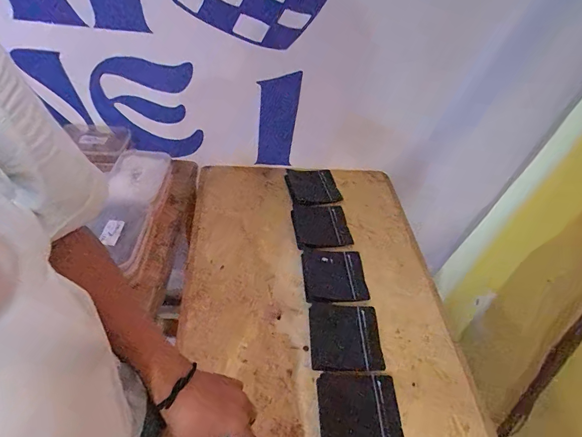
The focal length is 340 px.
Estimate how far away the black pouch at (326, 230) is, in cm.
90.5
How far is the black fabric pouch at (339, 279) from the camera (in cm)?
81.3
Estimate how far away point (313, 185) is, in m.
0.990
